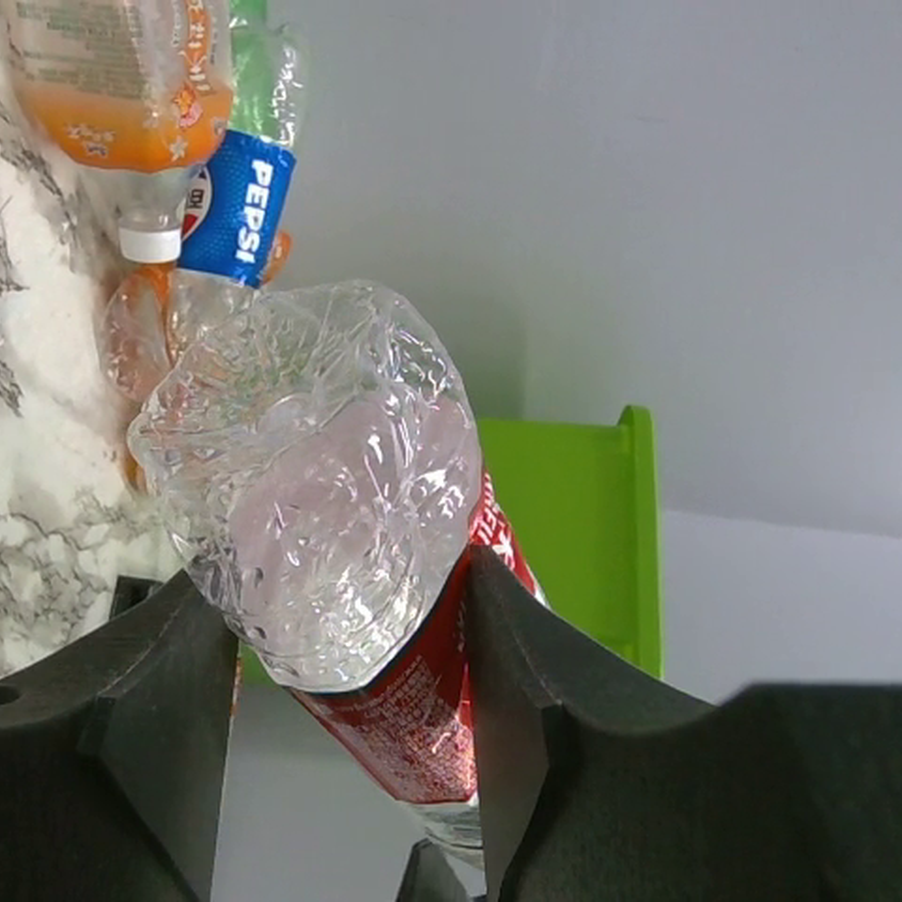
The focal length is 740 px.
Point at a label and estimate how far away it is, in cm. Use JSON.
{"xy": [235, 202], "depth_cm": 39.2}
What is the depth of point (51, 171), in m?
0.341
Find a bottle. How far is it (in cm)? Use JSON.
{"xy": [307, 446], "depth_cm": 10.5}
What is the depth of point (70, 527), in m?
0.398
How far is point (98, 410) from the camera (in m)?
0.414
